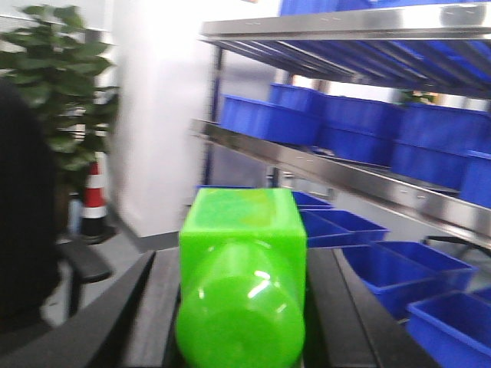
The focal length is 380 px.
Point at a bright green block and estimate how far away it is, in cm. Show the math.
Pixel: (242, 231)
Edge pixels: (180, 276), (304, 280)
Size in pixels = sqrt((304 - 180)**2 + (280 - 276)**2) = 124 px
Actual size ~ 2.8 cm
Depth = focal length * actual size / size in pixels = 380 * 2.8 / 124 = 8.6 cm
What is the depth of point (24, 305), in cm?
115.7
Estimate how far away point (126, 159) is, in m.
2.531
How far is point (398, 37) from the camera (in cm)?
123.9
